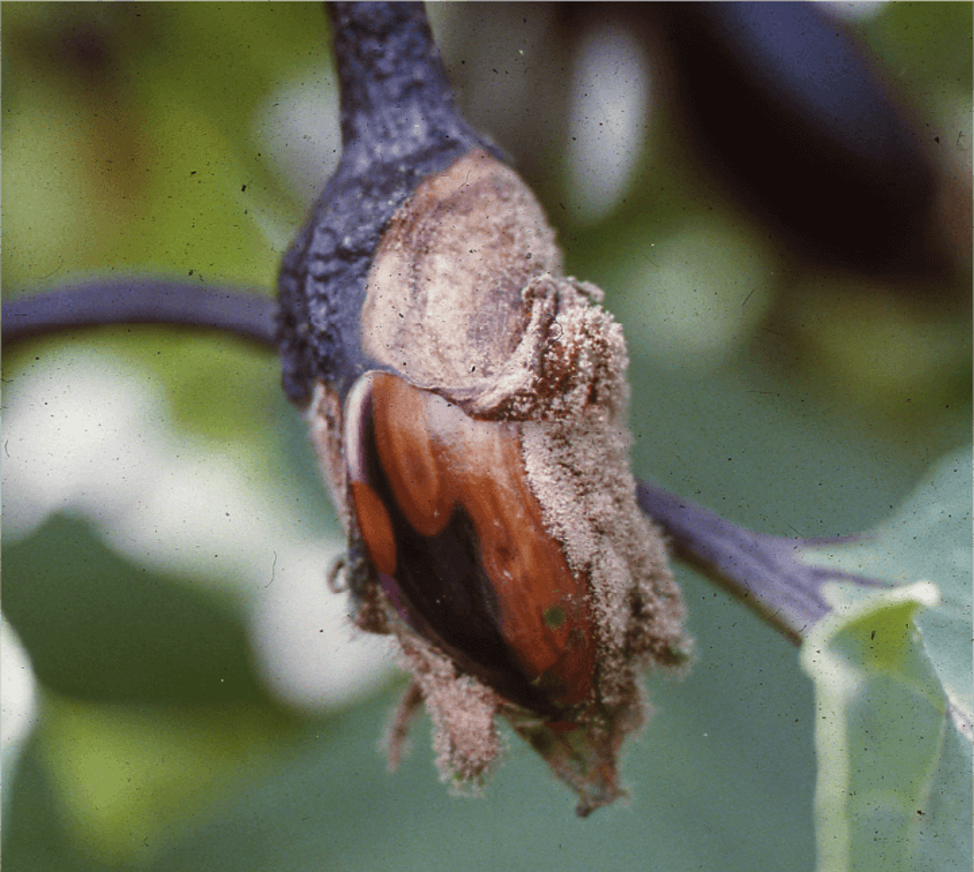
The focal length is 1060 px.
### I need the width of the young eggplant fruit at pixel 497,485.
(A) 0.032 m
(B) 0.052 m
(A)

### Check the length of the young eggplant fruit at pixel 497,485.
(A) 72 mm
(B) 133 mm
(A)

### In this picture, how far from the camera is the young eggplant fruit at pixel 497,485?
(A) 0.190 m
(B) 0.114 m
(B)

